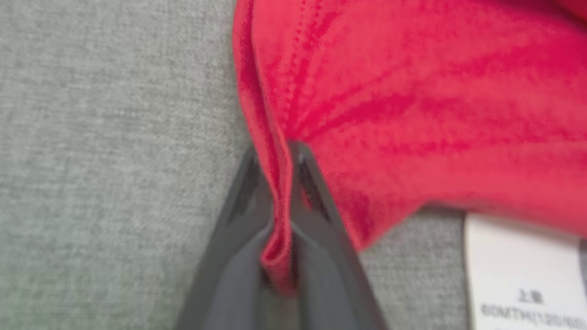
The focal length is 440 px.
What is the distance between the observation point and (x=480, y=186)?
97 millimetres

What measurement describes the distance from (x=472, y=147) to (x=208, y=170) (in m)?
0.061

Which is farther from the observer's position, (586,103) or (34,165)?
(586,103)

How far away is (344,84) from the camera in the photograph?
0.351 ft

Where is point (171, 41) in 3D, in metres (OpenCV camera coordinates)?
(-0.030, -0.030, 0.104)

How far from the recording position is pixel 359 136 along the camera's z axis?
102mm

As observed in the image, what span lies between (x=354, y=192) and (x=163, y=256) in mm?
40

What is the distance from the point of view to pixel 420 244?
9.5 cm

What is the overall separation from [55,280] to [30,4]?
0.067m

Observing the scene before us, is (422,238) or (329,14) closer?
(422,238)

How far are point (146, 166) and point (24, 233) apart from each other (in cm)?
2.5

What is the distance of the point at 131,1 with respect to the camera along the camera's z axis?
10.8 cm

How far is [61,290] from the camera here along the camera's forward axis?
0.266 feet

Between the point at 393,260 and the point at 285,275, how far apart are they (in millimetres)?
24

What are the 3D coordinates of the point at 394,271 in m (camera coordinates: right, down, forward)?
(0.020, 0.022, 0.091)

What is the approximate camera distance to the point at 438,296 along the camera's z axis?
0.090m

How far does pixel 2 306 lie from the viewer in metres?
0.079

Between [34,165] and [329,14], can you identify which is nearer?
[34,165]

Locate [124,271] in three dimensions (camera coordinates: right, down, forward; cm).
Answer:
(-3.2, 2.0, 8.4)

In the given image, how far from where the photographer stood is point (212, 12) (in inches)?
4.32

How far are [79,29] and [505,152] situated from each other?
4.15 inches
